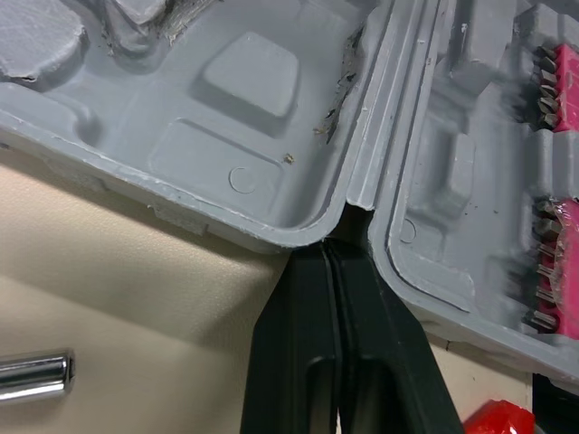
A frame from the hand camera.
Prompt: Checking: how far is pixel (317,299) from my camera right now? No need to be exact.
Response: 7 centimeters

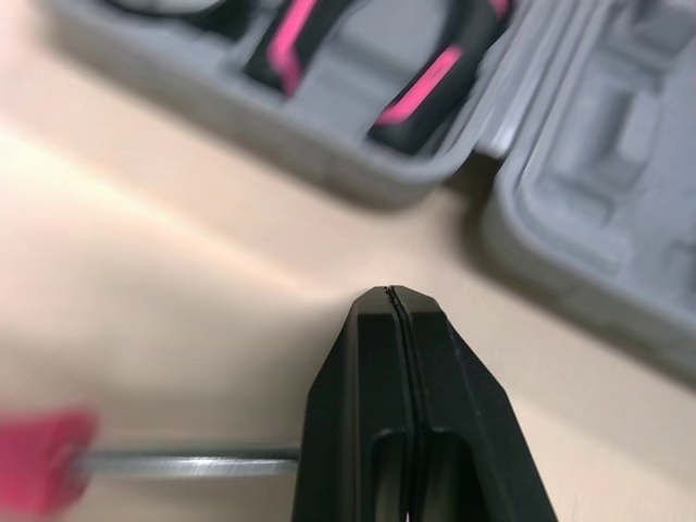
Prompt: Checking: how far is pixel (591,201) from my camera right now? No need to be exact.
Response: 10 centimeters

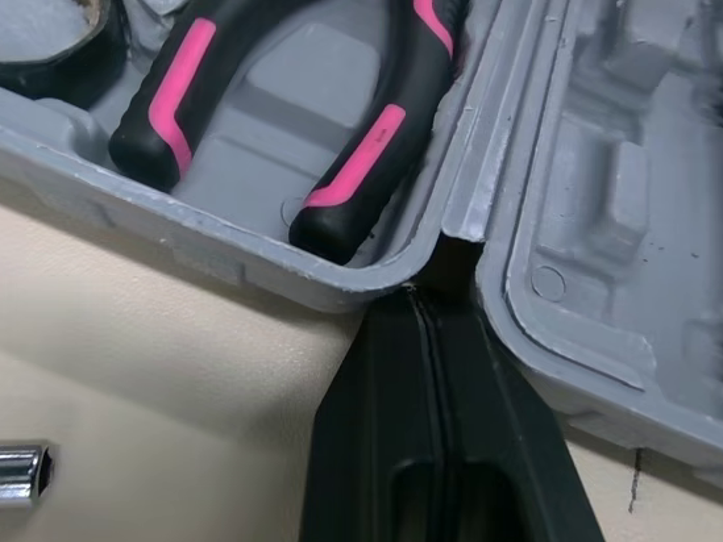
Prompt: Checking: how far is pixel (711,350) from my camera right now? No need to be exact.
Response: 10 centimeters

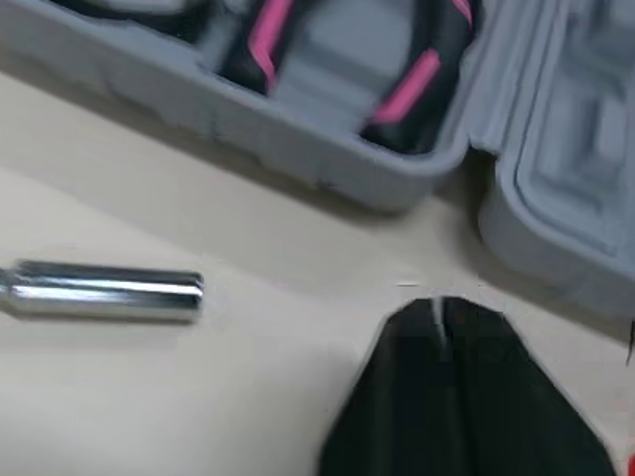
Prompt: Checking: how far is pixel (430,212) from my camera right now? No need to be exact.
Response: 15 centimeters

